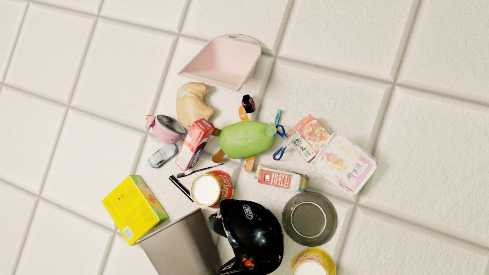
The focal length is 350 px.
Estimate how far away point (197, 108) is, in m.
1.22
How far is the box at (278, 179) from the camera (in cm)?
113.6
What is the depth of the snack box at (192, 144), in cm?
120.7
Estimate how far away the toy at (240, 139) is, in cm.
118.9
